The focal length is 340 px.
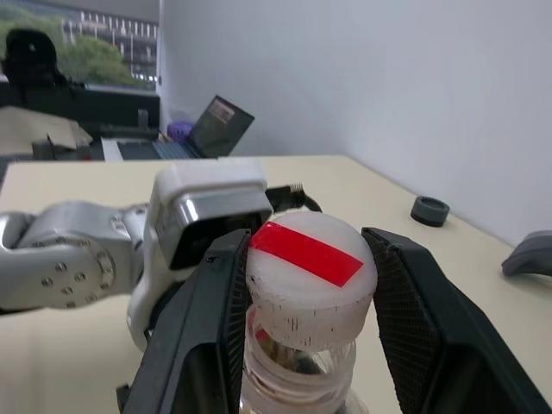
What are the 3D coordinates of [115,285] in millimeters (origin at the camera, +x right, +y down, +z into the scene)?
(-97, 50, 215)

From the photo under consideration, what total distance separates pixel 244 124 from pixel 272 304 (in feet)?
3.636

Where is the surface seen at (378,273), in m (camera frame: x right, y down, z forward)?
(0.029, 0.017, 0.088)

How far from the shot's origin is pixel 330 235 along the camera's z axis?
0.094 meters

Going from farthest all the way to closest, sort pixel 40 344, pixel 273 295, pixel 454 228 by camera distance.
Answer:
pixel 454 228
pixel 40 344
pixel 273 295

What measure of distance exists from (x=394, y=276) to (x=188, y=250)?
0.294 feet

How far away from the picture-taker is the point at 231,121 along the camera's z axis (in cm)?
119.9

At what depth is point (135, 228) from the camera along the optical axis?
0.700ft

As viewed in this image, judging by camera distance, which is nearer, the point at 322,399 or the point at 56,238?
the point at 322,399

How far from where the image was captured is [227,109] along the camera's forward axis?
1.253m

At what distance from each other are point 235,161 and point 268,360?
0.089 metres

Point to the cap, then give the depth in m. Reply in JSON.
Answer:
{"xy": [310, 272], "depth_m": 0.085}

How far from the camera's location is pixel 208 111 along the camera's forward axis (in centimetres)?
132.3

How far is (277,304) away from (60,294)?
0.178 meters

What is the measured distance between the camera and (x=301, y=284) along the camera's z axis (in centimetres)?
8.3

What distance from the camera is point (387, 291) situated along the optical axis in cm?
8.1

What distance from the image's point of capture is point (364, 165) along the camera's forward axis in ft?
3.087

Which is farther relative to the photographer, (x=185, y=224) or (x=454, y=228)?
(x=454, y=228)
